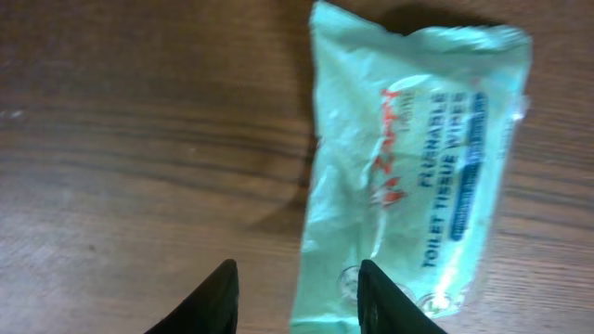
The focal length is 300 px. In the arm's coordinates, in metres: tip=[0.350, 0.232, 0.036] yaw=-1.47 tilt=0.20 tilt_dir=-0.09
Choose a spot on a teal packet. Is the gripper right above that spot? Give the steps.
Teal packet: at (419, 98)
Where the gripper would land: (290, 221)
Gap right in the image: about 0.046 m
Gap up in the image: about 0.055 m
Image right, in the arm's axes = (cos(yaw), sin(yaw)) = (cos(-1.47), sin(-1.47)) = (0.101, -0.995)
Image up, in the arm's axes = (-sin(yaw), cos(yaw)) = (0.995, 0.101)
Move = gap right * image right + gap up * image up = 0.046 * (0.101, -0.995) + 0.055 * (0.995, 0.101) = (0.059, -0.040) m
Goal = tip + move = (0.350, 0.232) + (0.059, -0.040) = (0.409, 0.192) m
Distance to move = sqrt(0.059^2 + (-0.040)^2) = 0.071 m
Lined up (within 0.02 m)? 0.071 >= 0.02, so no
